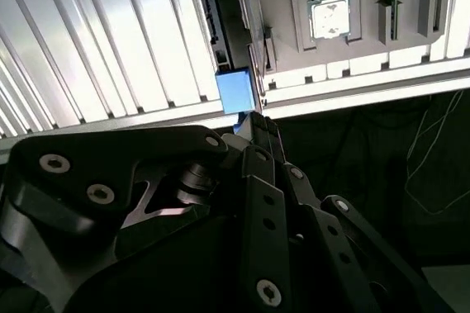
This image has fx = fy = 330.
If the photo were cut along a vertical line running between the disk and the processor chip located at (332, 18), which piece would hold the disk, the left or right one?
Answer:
left
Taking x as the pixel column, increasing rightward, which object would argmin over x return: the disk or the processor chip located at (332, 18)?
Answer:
the disk
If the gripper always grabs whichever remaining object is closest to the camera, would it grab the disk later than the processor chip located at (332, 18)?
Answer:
no
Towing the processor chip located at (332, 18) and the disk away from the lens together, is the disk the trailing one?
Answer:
yes
